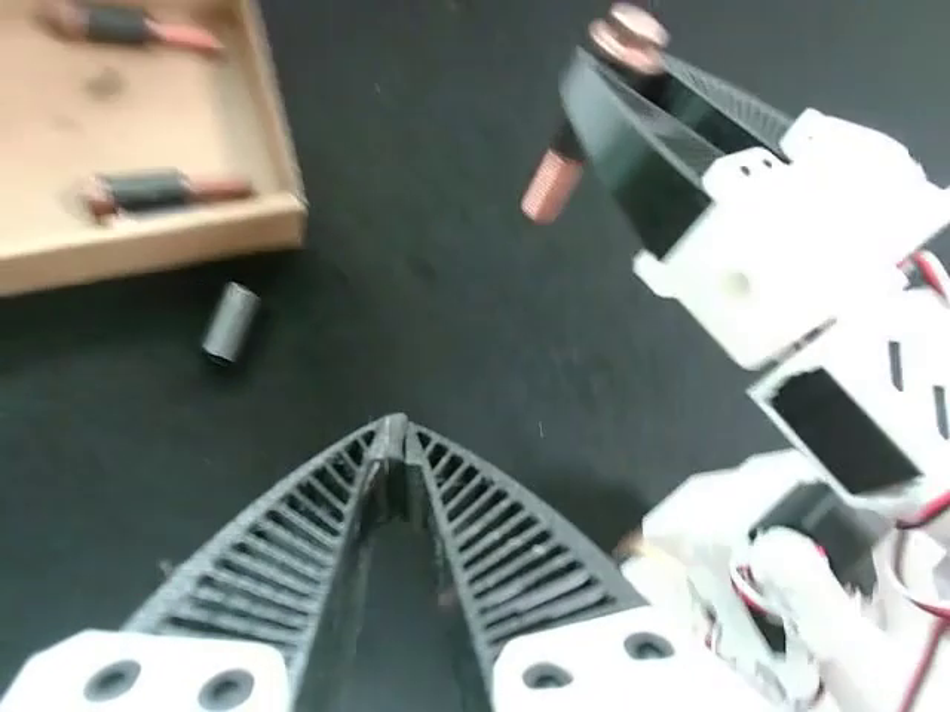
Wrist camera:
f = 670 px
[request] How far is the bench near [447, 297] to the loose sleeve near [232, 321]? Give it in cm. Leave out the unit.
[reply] 10.6
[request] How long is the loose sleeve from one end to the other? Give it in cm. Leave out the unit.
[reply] 3.9
